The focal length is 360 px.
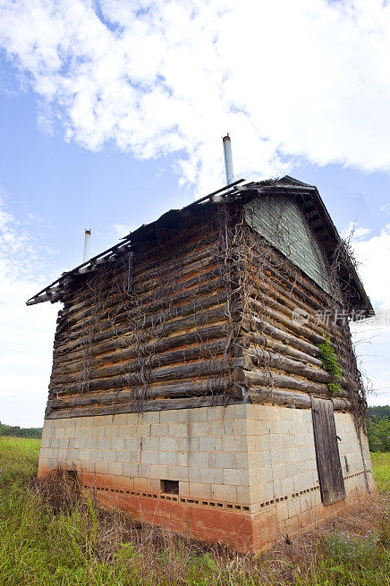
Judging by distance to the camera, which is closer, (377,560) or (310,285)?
(377,560)

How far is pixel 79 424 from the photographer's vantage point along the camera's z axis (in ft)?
28.4

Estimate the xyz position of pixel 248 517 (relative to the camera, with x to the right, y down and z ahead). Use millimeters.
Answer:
(752, 3172, 4936)

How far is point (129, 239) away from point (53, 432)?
5568mm

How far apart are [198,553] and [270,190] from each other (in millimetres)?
6418

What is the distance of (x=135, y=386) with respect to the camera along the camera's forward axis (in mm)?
7412

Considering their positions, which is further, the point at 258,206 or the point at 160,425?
the point at 258,206

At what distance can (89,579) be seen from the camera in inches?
146

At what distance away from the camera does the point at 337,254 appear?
1149 cm

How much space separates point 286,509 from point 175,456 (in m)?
2.00

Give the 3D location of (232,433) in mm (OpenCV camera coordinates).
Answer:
(570, 2161, 5450)

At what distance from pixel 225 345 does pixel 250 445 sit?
62.7 inches

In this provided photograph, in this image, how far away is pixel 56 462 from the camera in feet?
29.5

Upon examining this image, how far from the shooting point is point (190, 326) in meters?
6.83

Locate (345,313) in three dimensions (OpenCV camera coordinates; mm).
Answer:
(4985, 704, 12016)

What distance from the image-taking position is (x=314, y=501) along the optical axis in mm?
6624

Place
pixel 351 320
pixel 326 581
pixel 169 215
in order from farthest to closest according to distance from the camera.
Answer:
1. pixel 351 320
2. pixel 169 215
3. pixel 326 581

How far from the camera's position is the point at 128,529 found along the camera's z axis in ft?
20.1

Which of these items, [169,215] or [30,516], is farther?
[169,215]

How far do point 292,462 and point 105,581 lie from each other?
364 cm

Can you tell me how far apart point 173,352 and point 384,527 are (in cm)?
497

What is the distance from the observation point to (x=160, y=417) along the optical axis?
664 centimetres

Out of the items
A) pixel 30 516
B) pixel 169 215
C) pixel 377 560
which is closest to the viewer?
pixel 377 560
